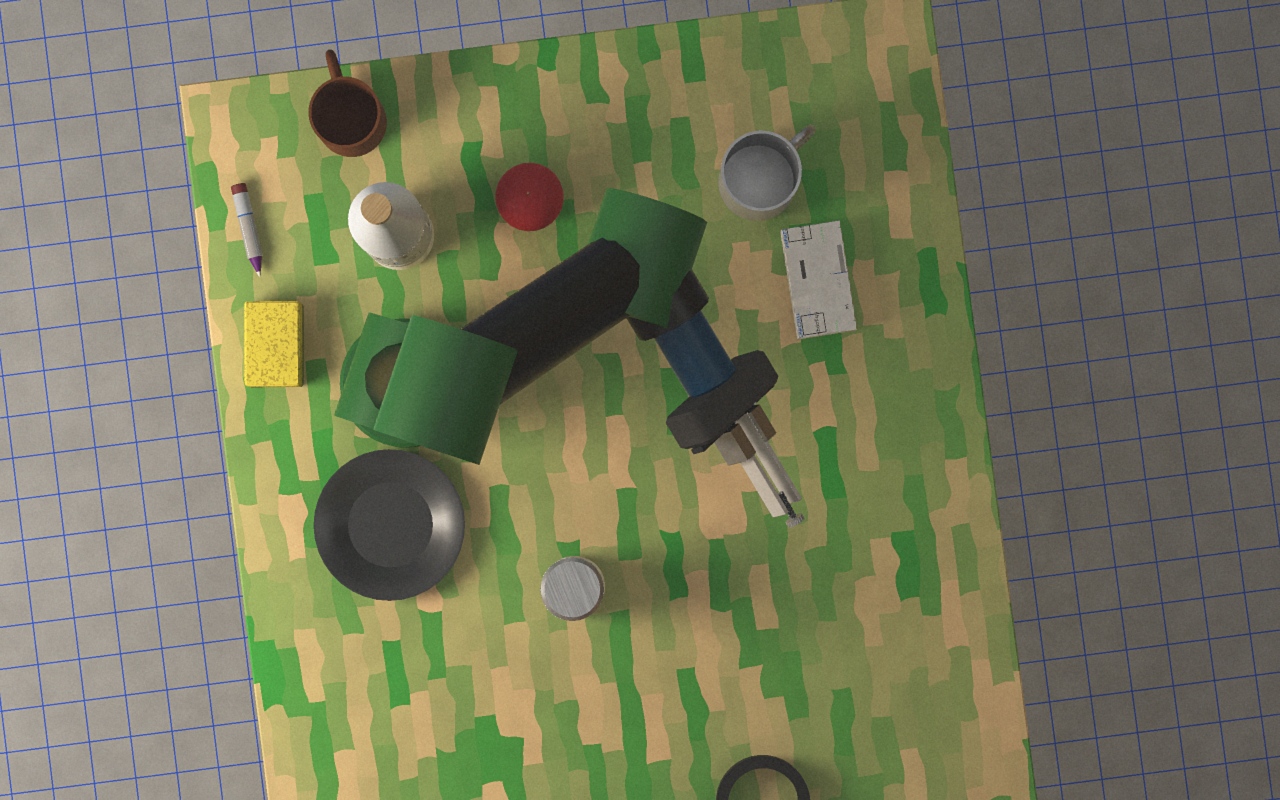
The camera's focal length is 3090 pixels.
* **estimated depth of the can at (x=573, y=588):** 3.22 m
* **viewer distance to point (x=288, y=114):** 3.36 m
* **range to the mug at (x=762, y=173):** 3.35 m
